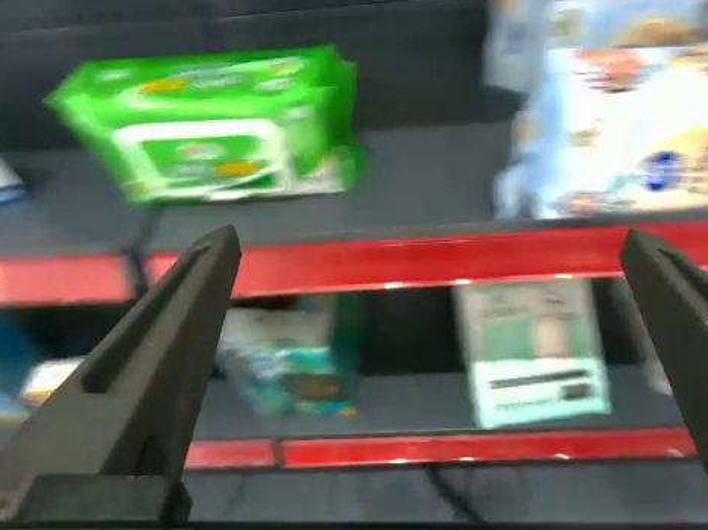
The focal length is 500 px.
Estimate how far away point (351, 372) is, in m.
0.673
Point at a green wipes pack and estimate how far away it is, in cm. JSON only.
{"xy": [214, 120], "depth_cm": 33.9}
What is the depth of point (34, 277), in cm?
39.0
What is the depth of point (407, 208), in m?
0.388
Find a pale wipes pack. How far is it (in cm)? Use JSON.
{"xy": [701, 120], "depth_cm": 30.4}
